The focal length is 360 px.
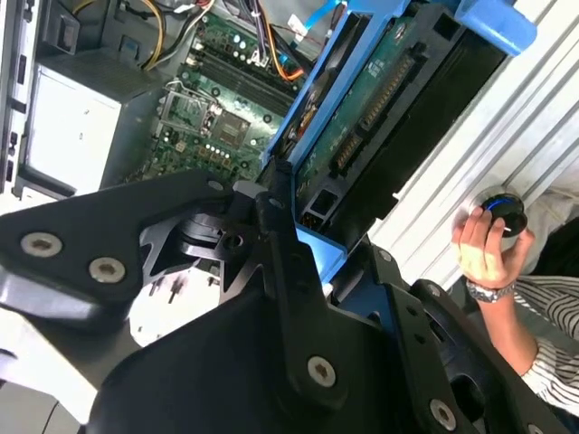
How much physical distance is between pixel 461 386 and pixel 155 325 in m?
0.721

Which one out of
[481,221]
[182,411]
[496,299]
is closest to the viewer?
[182,411]

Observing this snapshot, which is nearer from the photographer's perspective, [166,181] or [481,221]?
[166,181]

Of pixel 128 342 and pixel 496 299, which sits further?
pixel 496 299

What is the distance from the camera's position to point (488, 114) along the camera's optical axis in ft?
1.575

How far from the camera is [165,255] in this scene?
10.0 centimetres

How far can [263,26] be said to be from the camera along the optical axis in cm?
37.9

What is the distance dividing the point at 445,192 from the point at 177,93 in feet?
1.327

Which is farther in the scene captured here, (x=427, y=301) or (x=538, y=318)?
(x=538, y=318)

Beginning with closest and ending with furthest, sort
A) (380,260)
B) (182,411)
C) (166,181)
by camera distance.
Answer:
(182,411) → (166,181) → (380,260)

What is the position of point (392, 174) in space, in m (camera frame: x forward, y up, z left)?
(0.117, 0.013, -0.034)

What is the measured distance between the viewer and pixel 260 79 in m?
0.444

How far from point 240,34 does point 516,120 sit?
0.382 meters

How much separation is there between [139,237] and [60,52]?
0.382 m

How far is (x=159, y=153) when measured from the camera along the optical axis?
513 mm

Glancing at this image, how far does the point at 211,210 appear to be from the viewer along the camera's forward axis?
104 mm

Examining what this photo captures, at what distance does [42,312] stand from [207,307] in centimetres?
65.6

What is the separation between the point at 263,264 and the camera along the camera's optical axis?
0.090 m

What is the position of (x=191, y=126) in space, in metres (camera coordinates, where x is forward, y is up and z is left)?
(0.490, 0.122, 0.132)

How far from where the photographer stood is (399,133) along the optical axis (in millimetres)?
111

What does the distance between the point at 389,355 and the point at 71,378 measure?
0.064 meters

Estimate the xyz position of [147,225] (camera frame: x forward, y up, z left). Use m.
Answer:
(0.083, -0.002, 0.032)

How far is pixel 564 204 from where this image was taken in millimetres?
756
